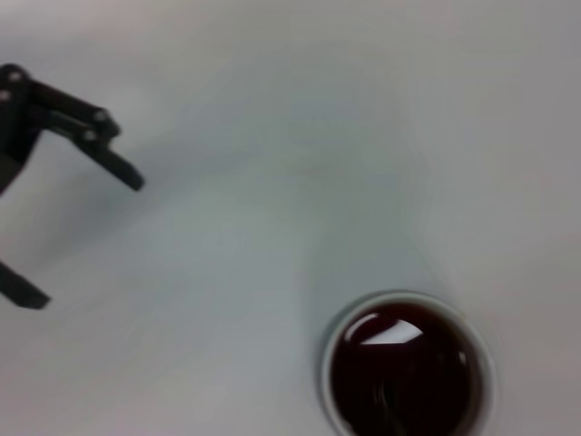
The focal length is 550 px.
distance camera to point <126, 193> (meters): 0.377
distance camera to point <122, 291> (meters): 0.360
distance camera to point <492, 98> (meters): 0.371
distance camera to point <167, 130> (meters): 0.386
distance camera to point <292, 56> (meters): 0.391
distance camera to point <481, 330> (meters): 0.335
